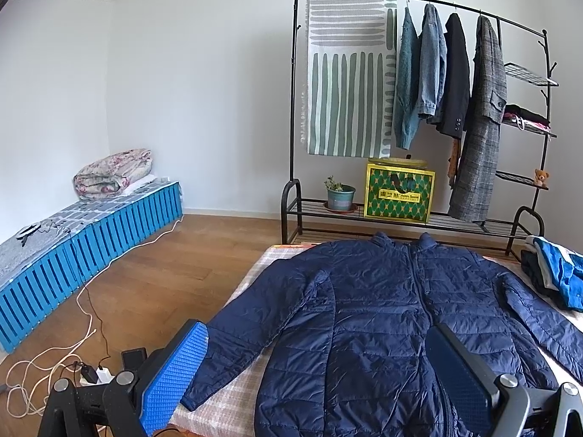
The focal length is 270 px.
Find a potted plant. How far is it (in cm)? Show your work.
Pixel: (340, 195)
Edges: (340, 182), (340, 211)
Apparent size = 211 - 182 = 29 px
Actual size ≈ 15.2 cm
Distance = focal length · actual size / apparent size = 270 · 15.2 / 29 = 141.5 cm
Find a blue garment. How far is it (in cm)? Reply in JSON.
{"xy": [352, 389], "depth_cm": 38.4}
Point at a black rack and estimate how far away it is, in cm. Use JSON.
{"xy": [499, 230], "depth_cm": 133.6}
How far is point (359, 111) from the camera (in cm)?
115.5
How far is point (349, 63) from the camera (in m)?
1.047
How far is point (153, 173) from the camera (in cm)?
197.3
